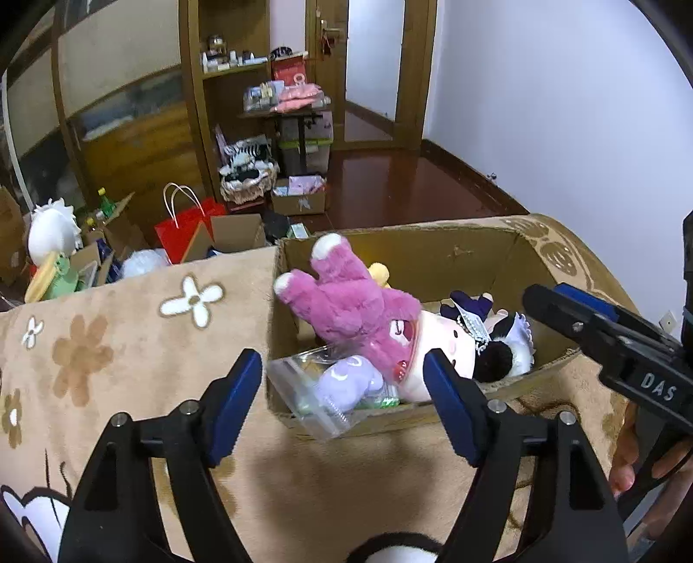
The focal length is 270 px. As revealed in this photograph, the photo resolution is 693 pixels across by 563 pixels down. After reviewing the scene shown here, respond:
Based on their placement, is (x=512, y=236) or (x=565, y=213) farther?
(x=565, y=213)

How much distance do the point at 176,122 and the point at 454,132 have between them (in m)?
1.729

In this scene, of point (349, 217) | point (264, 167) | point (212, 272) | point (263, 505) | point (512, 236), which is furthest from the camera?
point (349, 217)

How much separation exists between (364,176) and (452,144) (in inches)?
29.76

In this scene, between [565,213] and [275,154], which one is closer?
[565,213]

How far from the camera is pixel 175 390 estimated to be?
22.6 cm

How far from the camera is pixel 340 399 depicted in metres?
0.126

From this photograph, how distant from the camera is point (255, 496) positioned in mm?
165

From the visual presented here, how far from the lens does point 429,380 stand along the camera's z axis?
103mm

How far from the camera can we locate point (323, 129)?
126.0cm

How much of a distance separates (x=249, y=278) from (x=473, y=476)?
1.123ft

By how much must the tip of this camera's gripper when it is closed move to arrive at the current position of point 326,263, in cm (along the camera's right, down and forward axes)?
(-0.9, -4.6, 2.5)

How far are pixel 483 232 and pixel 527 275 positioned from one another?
67 millimetres

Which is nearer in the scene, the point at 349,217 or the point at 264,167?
the point at 264,167

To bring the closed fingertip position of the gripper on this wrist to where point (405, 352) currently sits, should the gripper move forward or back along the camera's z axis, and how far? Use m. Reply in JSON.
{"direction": "forward", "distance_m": 0.050}

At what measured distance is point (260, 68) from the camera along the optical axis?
0.924m

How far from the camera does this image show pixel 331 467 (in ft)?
0.620

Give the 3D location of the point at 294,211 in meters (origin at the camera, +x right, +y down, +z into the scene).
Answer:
(-0.214, -0.316, 1.150)

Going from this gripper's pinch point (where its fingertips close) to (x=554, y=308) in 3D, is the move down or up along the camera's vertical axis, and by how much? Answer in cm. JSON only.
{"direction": "up", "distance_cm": 2.1}

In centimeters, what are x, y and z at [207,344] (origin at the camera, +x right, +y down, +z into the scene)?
(-15.2, 6.9, 26.8)

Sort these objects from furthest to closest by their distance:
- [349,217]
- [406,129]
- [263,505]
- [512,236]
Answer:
[406,129] → [349,217] → [512,236] → [263,505]

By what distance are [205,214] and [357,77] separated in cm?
149.6

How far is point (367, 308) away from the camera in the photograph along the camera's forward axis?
157 mm

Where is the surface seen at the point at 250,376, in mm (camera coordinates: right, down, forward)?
(-37, 37, 97)

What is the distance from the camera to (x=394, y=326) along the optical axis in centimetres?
18.3

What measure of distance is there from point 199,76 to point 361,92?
120.6 cm

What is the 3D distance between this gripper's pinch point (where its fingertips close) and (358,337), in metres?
0.035
